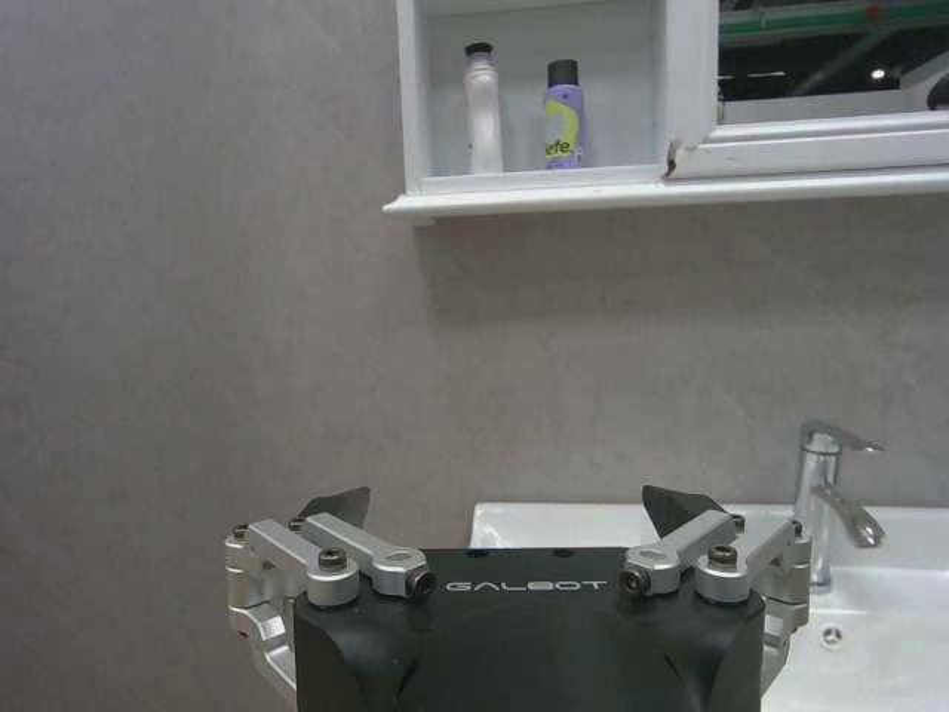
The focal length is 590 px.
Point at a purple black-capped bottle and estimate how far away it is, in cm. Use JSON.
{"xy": [564, 119], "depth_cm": 59.7}
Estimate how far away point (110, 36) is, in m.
0.703
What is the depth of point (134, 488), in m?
0.798
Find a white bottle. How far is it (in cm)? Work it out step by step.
Location: (484, 111)
Opposite edges: (478, 43), (488, 173)
Apparent size = sqrt((488 - 478)^2 + (173 - 43)^2) = 130 px
Real size: about 13.7 cm
Depth = focal length * real size / apparent size = 590 * 13.7 / 130 = 62.2 cm
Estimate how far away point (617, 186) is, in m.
0.579
